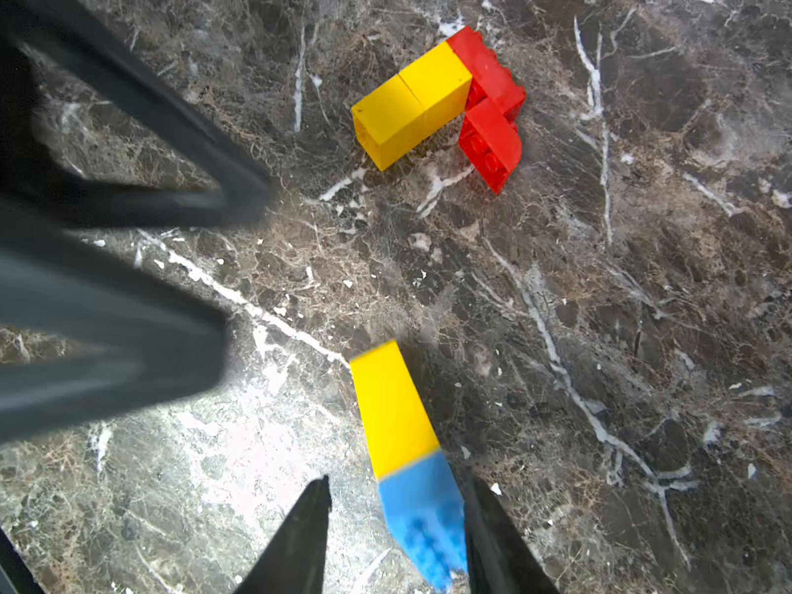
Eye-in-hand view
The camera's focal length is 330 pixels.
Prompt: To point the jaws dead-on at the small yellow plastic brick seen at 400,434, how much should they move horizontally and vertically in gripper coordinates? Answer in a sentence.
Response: It's 0.4cm to the right and 3.2cm down in the gripper's frame.

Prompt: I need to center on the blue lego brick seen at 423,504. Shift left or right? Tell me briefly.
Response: Right, as far as I can tell.

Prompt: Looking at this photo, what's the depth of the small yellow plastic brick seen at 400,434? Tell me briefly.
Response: About 15.6cm from the camera.

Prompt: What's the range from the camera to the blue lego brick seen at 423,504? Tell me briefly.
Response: Around 13.1cm.

